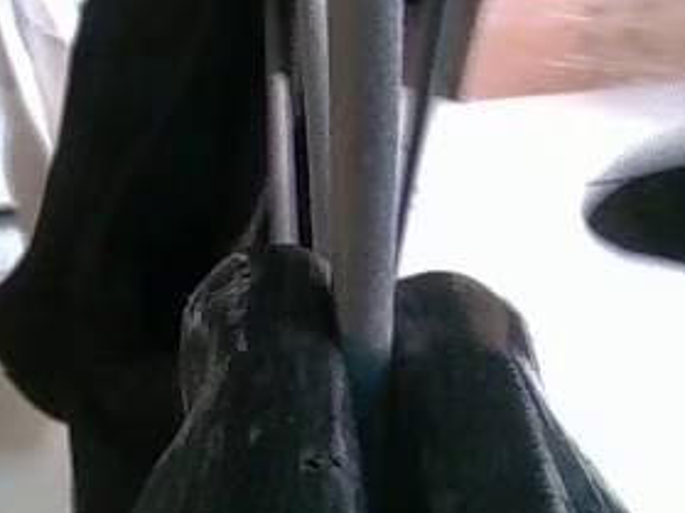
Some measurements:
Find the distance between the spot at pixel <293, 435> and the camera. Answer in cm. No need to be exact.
Around 7 centimetres
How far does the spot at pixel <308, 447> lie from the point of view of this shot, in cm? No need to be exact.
Around 7 centimetres
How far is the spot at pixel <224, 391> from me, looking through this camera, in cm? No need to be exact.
Around 7 centimetres
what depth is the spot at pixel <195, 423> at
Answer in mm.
Around 72 millimetres
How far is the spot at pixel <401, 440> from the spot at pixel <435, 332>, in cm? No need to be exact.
Around 1 centimetre
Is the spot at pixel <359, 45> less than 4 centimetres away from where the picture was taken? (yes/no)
No
